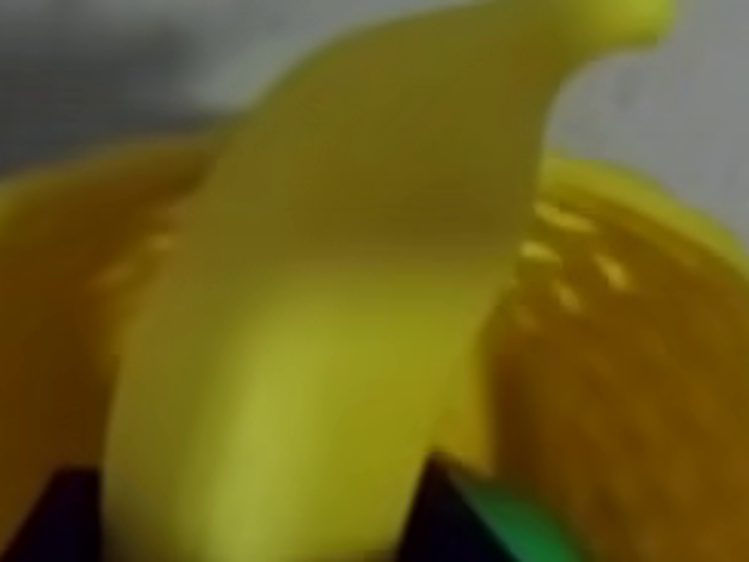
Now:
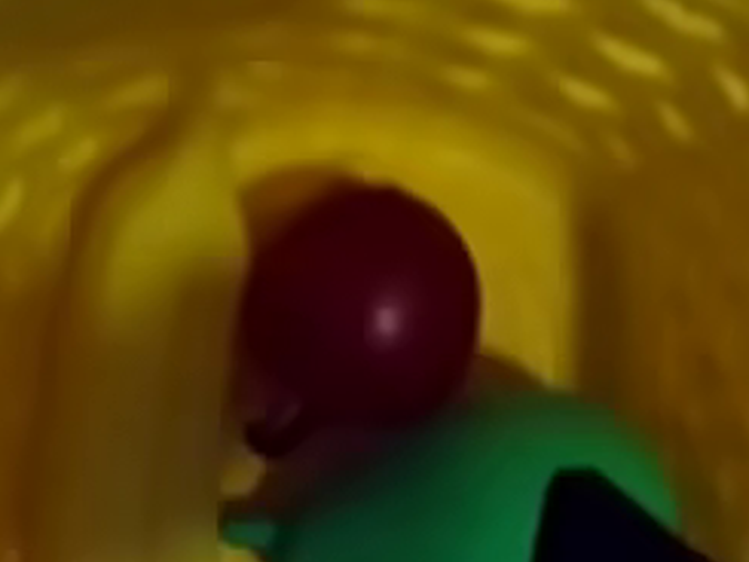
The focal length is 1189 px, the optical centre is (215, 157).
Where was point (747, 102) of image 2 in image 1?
[623, 282]
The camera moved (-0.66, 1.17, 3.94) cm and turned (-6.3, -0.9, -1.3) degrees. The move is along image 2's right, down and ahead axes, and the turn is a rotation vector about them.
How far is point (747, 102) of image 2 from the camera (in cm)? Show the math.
Same point in image 1: (623, 282)
Lens distortion: too large to triangulate
Depth ≈ 20.6 cm
